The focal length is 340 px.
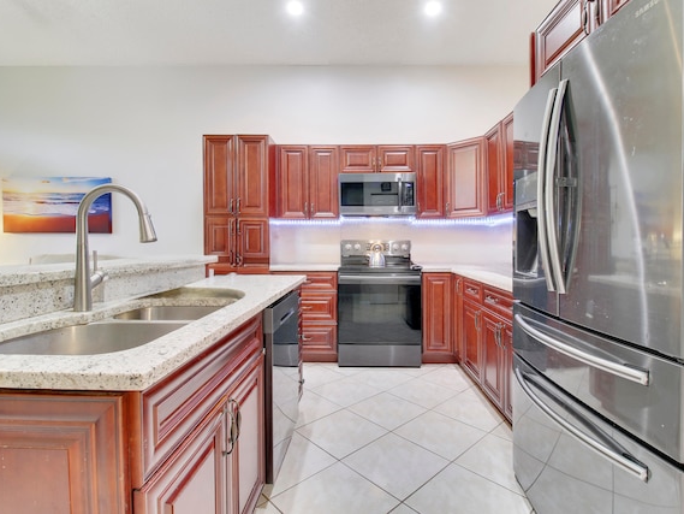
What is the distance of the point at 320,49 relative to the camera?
3464mm

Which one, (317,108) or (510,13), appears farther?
(317,108)

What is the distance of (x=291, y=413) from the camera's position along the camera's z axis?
186 centimetres

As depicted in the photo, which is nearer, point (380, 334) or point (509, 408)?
point (509, 408)

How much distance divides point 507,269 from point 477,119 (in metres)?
1.70

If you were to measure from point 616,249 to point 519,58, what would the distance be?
3470 millimetres

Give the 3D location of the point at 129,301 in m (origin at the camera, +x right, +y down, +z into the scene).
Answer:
(-0.89, 0.19, 1.44)

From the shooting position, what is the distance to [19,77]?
4.00 metres

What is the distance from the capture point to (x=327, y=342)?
3.19 metres

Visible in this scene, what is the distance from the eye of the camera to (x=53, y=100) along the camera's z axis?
3990 mm

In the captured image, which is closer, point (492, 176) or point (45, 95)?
point (492, 176)

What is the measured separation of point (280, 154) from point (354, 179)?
806mm

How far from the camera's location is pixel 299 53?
11.6ft

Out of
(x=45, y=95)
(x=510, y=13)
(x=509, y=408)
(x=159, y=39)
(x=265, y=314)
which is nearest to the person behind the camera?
(x=265, y=314)

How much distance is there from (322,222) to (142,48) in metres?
2.58

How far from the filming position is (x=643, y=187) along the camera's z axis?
847 millimetres

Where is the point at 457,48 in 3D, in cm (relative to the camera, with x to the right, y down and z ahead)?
(117, -210, 336)

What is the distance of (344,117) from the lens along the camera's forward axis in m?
3.78

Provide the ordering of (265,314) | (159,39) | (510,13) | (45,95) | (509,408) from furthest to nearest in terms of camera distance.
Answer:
(45,95) → (159,39) → (510,13) → (509,408) → (265,314)

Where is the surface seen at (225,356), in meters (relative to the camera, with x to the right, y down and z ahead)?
(-0.36, 0.31, 1.05)

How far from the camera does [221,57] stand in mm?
3671

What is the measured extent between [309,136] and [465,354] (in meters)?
2.78

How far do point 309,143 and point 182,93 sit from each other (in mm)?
1614
